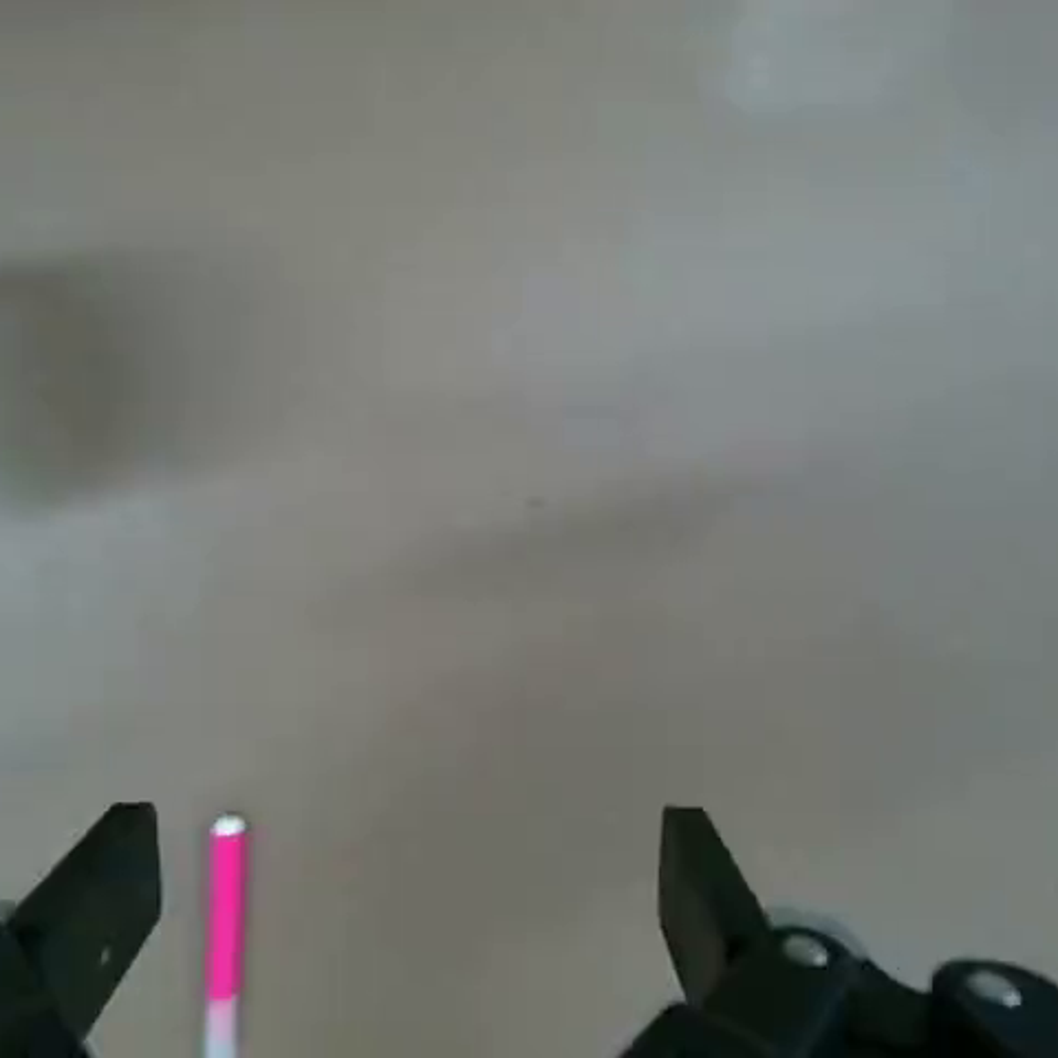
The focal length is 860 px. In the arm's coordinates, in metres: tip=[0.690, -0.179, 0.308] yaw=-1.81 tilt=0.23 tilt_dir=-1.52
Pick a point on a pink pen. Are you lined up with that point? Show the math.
Pink pen: pixel (223, 924)
Spot straight below the gripper: (327, 602)
Offset right in the picture ~ -0.057 m
Offset up in the picture ~ -0.169 m
Picture right, in the arm's axes = (cos(yaw), sin(yaw)) = (cos(-1.81), sin(-1.81)) = (-0.237, -0.972)
Picture up, in the arm's axes = (-sin(yaw), cos(yaw)) = (0.972, -0.237)
Move = offset right * picture right + offset up * picture up = -0.057 * (-0.237, -0.972) + (-0.169) * (0.972, -0.237) = (-0.151, 0.095) m
New position = tip + move = (0.690, -0.179) + (-0.151, 0.095) = (0.539, -0.084) m
Length of the move = sqrt((-0.151)**2 + 0.095**2) = 0.178 m
Lined up (within 0.02 m)? 0.178 >= 0.02, so no
